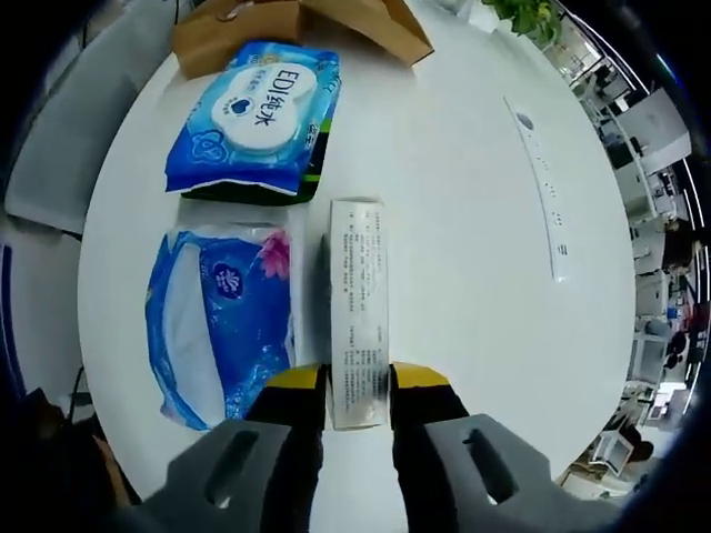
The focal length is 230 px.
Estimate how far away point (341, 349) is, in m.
0.10
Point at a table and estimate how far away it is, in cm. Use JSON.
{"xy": [467, 222], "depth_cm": 19.4}
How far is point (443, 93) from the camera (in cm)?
22.1
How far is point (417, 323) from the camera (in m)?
0.17
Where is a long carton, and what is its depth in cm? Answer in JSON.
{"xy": [359, 311], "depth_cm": 10.6}
